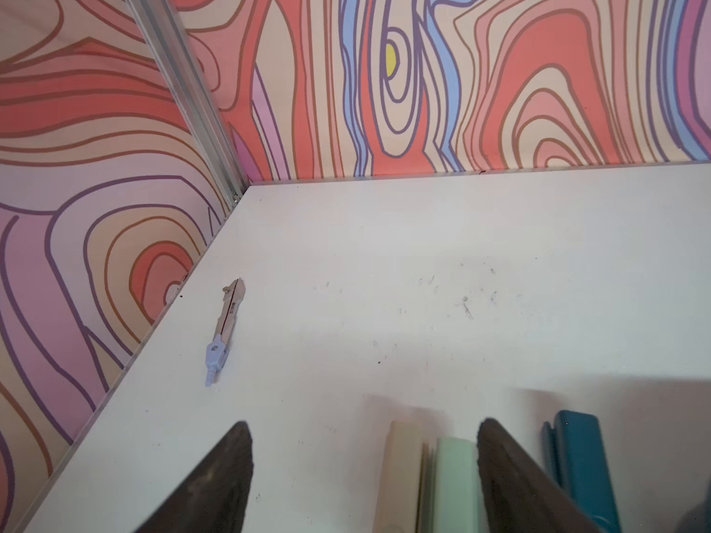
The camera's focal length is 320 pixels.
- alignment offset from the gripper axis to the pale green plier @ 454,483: 2.0 inches to the right and 3.2 inches down
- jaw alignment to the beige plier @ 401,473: 0.9 inches to the right and 3.4 inches down
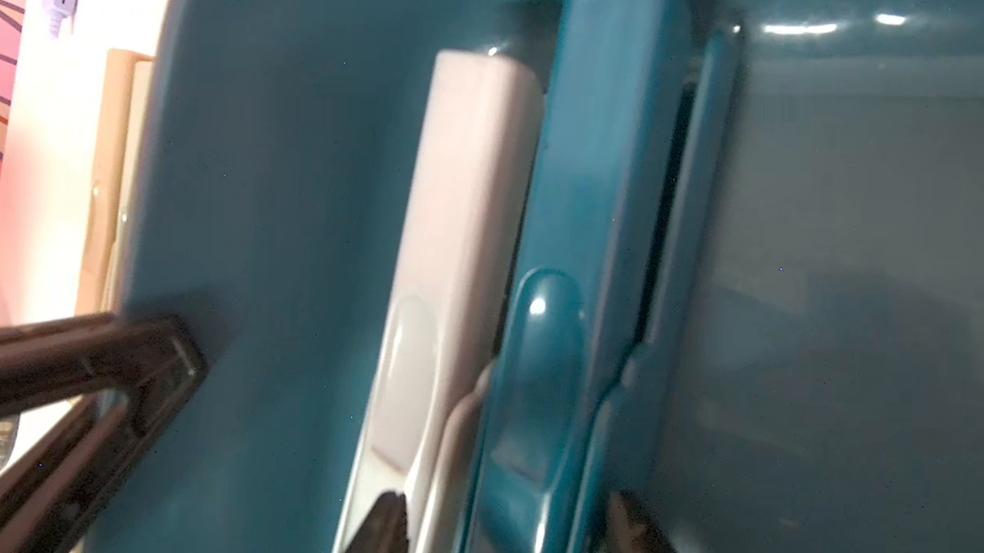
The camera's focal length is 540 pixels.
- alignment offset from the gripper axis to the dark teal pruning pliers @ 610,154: 0.7 inches to the right and 2.1 inches up
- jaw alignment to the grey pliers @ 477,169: 0.3 inches to the left and 1.8 inches up
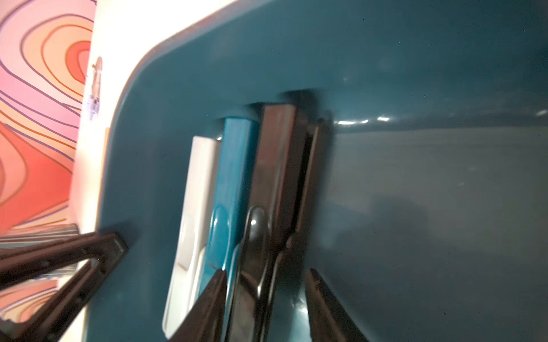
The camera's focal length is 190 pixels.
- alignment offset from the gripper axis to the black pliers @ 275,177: 0.2 inches to the right and 1.6 inches up
